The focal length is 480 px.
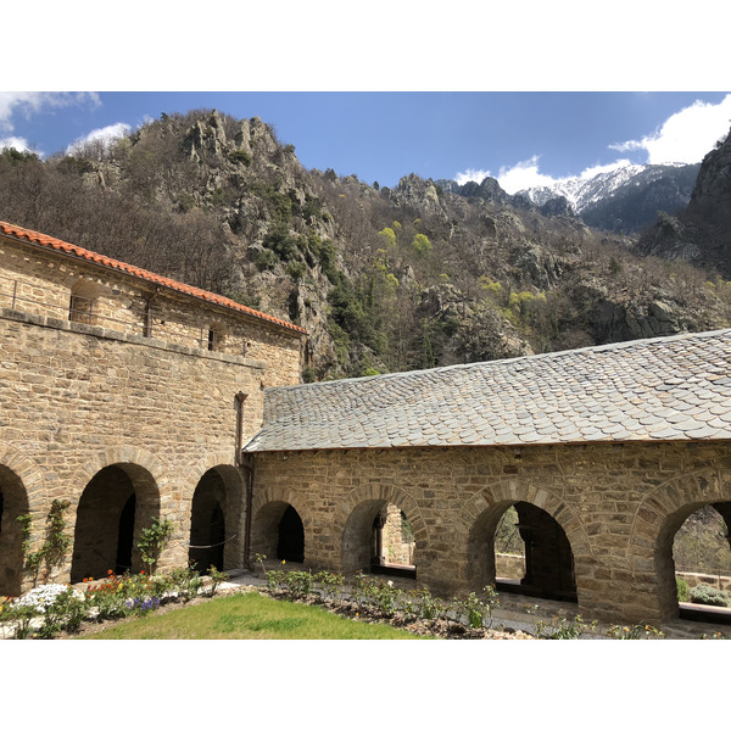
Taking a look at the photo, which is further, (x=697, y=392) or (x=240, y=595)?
(x=240, y=595)

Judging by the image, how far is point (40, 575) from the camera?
8.45m

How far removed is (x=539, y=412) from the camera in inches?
362

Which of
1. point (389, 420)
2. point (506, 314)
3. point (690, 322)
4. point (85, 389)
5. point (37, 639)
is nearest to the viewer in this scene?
point (37, 639)

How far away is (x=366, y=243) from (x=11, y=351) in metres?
46.5

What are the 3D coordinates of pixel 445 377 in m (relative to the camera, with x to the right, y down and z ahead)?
(2.04, 0.30, 12.16)

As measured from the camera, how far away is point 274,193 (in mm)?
41344

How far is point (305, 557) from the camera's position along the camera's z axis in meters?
11.2

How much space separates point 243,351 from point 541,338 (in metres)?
40.4

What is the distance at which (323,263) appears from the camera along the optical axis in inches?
1582

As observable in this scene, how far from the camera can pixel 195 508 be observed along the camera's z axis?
14.0m

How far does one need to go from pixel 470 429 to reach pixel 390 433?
1.84 m

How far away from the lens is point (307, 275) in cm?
3631

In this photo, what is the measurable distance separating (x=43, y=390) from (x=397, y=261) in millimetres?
47922

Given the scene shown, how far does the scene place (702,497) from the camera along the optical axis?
7.16 m

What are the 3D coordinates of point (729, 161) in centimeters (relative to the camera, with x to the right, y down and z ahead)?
(4738, -2659, 6191)

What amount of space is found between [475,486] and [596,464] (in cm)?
221

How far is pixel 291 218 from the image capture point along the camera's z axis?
40.8 m

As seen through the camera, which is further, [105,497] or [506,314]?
[506,314]

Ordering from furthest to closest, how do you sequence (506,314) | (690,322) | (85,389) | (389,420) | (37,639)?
1. (506,314)
2. (690,322)
3. (389,420)
4. (85,389)
5. (37,639)

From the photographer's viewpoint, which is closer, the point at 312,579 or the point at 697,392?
the point at 697,392

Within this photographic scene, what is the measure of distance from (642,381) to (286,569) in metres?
9.26

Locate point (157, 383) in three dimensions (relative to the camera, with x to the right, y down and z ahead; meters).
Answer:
(-4.65, 0.40, 10.65)
